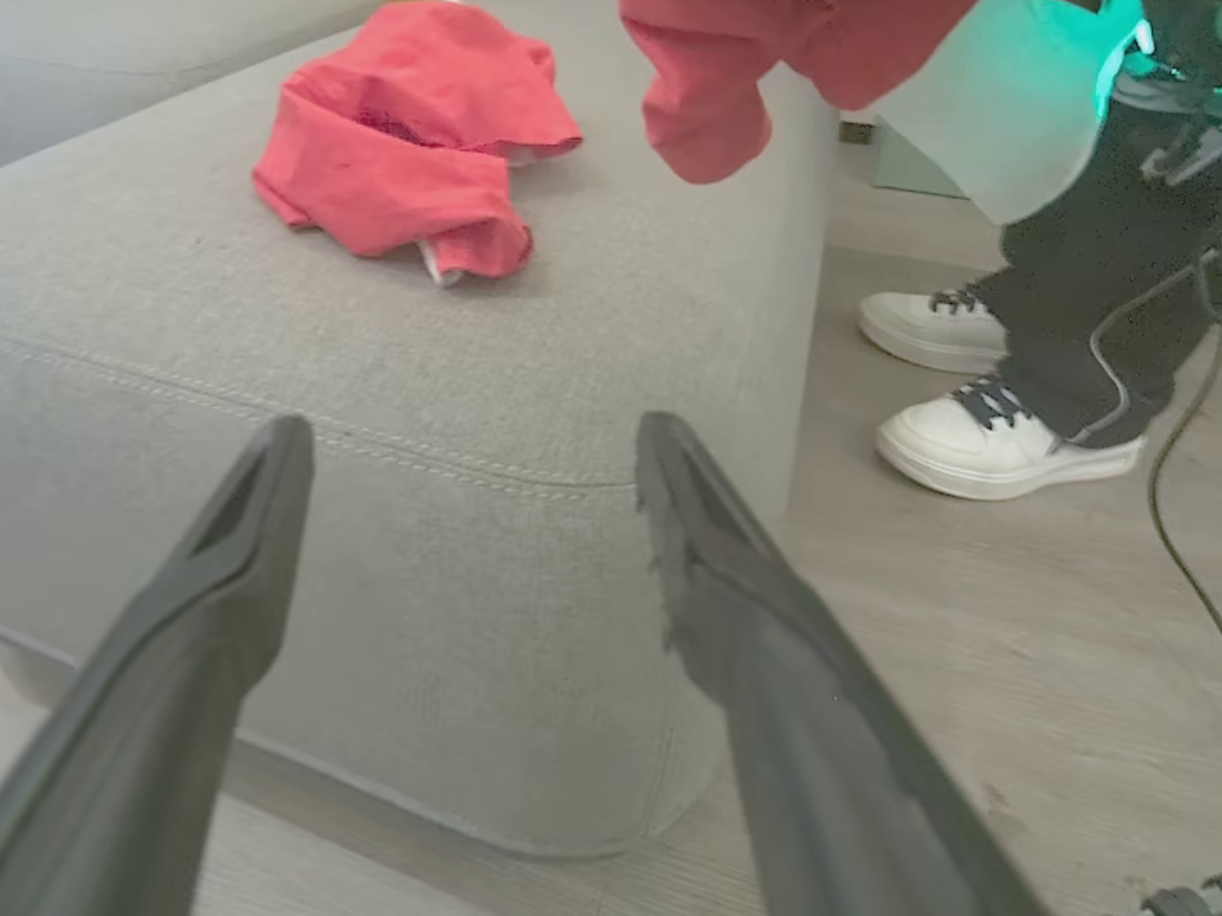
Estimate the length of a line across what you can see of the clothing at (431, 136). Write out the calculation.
Physical span ≈ 12.3 cm
Opposite edges: (291, 76), (508, 170)
Span in pixels = sqrt((508 - 291)^2 + (170 - 76)^2) = 236 px
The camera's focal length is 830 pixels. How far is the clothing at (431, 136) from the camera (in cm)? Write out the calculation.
Distance = focal length * physical span / span in pixels = 830 * 12.3 / 236 = 43.3 cm
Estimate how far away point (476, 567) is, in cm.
33.7
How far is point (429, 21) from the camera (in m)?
0.465
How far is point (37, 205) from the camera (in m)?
0.480
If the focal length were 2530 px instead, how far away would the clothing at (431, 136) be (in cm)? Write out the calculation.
Distance = focal length * physical span / span in pixels = 2530 * 12.3 / 236 = 131.9 cm
